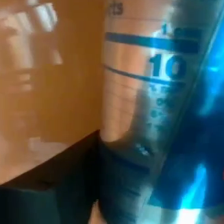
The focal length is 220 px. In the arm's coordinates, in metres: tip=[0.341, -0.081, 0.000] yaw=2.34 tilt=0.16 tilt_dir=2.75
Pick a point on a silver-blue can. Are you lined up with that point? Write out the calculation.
Silver-blue can: at (186, 94)
Where the gripper would land: (164, 138)
Error right in the image ≈ -0.004 m
Error up in the image ≈ 0.033 m
Image right, in the arm's axes = (cos(yaw), sin(yaw)) = (cos(2.34), sin(2.34)) = (-0.696, 0.718)
Image up, in the arm's axes = (-sin(yaw), cos(yaw)) = (-0.718, -0.696)
Move = error right × image right + error up × image up = -0.004 × (-0.696, 0.718) + 0.033 × (-0.718, -0.696) = (-0.021, -0.026) m
Goal = tip + move = (0.341, -0.081) + (-0.021, -0.026) = (0.320, -0.107) m
Length of the move = √((-0.021)² + (-0.026)²) = 0.033 m
Lined up (within 0.02 m)? 0.033 ≥ 0.02, so no
